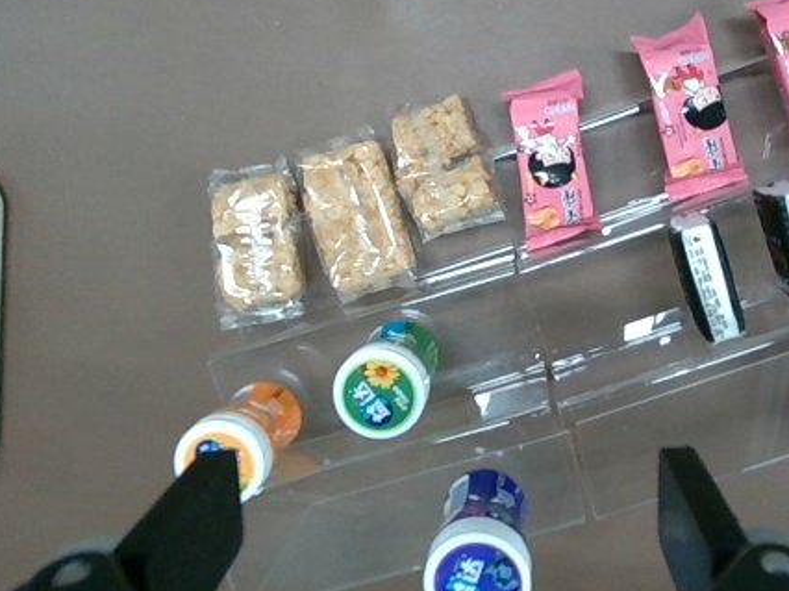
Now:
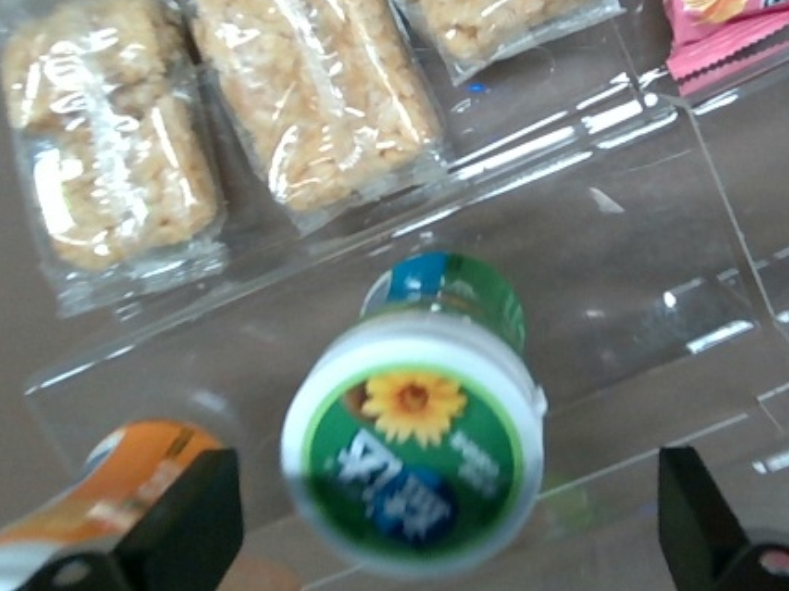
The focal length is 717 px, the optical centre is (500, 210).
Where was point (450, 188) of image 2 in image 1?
[415, 289]
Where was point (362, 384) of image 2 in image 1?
[365, 364]
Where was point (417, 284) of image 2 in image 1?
[393, 333]
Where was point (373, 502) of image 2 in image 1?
[363, 407]
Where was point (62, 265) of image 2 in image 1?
[225, 305]
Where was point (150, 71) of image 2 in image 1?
[281, 216]
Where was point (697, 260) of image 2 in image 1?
[546, 339]
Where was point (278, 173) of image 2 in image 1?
[335, 272]
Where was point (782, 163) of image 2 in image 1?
[594, 293]
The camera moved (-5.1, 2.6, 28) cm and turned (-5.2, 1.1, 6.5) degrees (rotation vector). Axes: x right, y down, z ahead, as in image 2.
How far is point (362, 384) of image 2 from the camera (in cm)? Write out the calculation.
Match in image 1: (365, 364)
Lens distortion: small
With the camera's turn undone = (365, 364) rotated by (5.2, -1.1, -6.5) degrees = (367, 312)
Shift in y = 312 - 384 = -72 px
Pixels from centre = 312 - 210 = 102 px
Depth = (focal length * move down - pixels from centre * move ahead) / shift = (717 * 2.6 - 102 * 28) / (-72) = (1864.2 - 2856) / (-72) = -991.8 / (-72) = 13.8 cm
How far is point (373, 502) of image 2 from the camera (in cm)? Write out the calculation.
Match in image 1: (363, 407)
Lens distortion: small
With the camera's turn undone = (363, 407) rotated by (5.2, -1.1, -6.5) degrees = (371, 354)
Shift in y = 354 - 502 = -148 px
Pixels from centre = 354 - 210 = 144 px
Depth = (focal length * move down - pixels from centre * move ahead) / shift = (717 * 2.6 - 144 * 28) / (-148) = (1864.2 - 4032) / (-148) = -2167.8 / (-148) = 14.6 cm
